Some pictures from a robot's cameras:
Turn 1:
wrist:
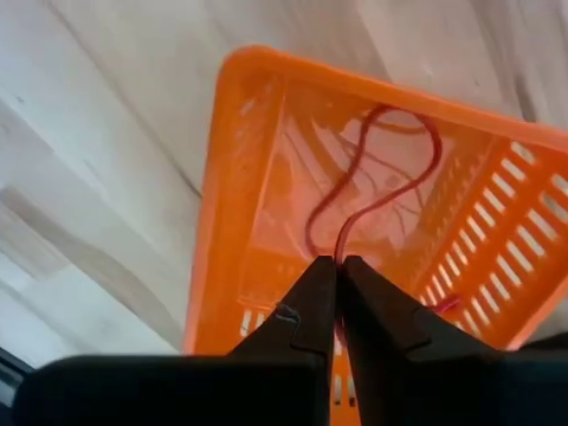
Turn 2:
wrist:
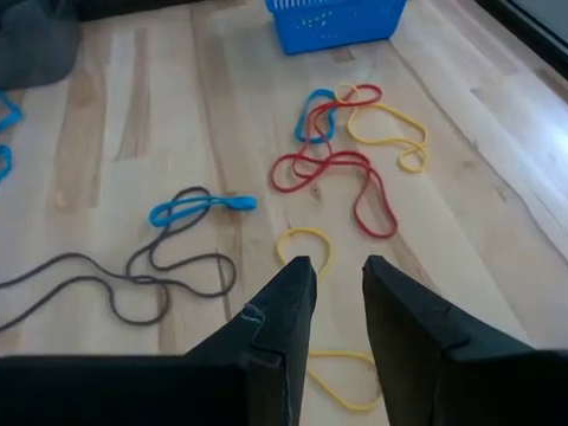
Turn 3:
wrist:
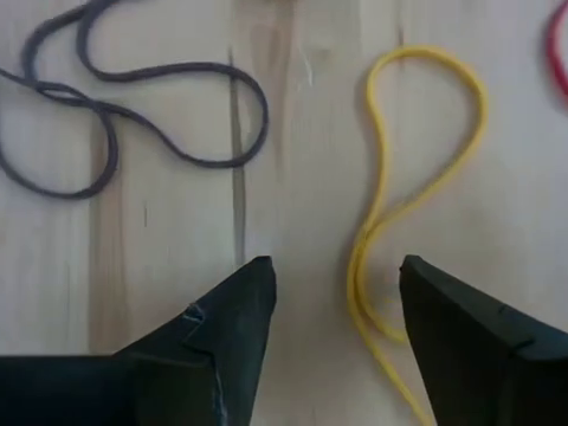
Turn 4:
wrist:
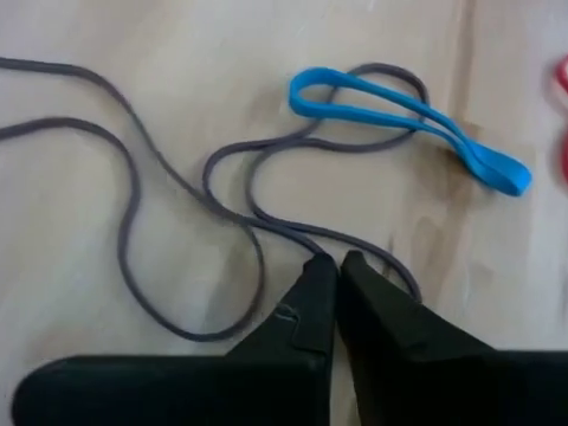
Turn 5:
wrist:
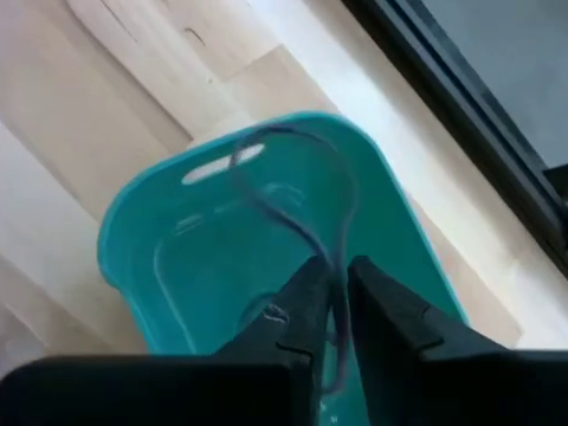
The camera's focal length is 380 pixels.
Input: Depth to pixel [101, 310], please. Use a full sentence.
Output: Relative to the camera, pixel [101, 310] sits at a depth of 16.3 centimeters.
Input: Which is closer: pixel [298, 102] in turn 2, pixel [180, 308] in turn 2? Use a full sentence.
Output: The nearer to the camera, of pixel [298, 102] in turn 2 and pixel [180, 308] in turn 2, is pixel [180, 308] in turn 2.
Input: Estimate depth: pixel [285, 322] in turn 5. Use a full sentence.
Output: In camera coordinates, pixel [285, 322] in turn 5 has a depth of 6.8 centimeters.
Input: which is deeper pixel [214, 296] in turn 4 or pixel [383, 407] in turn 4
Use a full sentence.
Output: Comparing how far pixel [214, 296] in turn 4 and pixel [383, 407] in turn 4 are from the camera, the farther is pixel [214, 296] in turn 4.
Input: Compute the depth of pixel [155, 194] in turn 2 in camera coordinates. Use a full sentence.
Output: From the lens, pixel [155, 194] in turn 2 is about 32.0 centimeters away.
